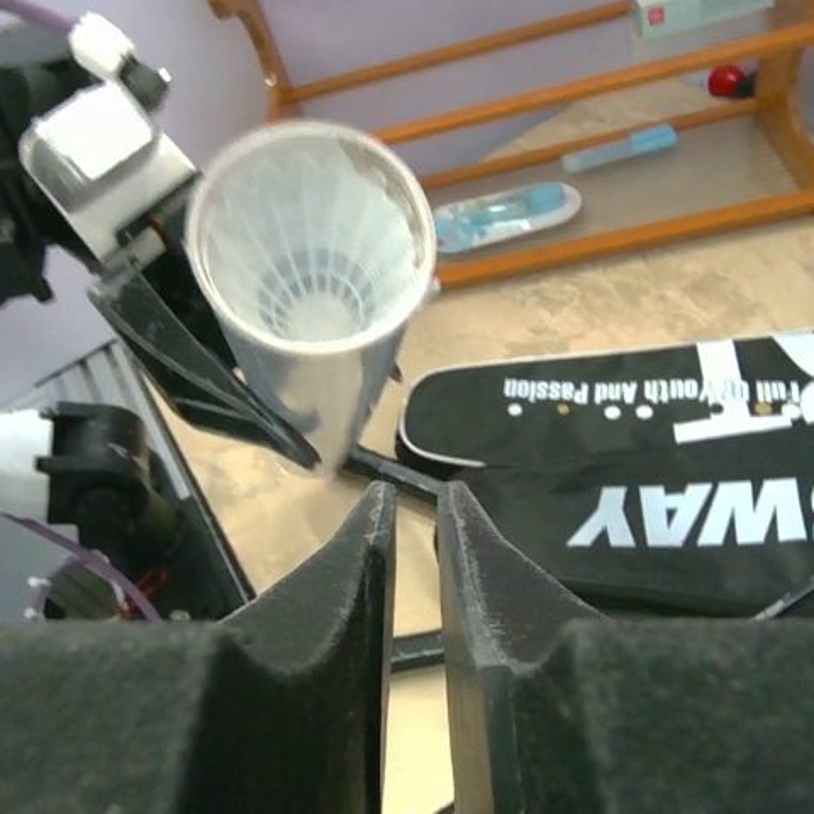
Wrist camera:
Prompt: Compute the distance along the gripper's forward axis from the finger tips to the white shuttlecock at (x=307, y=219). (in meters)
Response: 0.103 meters more.

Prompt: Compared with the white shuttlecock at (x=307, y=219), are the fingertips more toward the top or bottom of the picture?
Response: The fingertips are closer to the bottom edge than the white shuttlecock at (x=307, y=219).

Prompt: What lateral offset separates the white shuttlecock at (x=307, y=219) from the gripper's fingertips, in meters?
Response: 0.033 meters left, more or less.

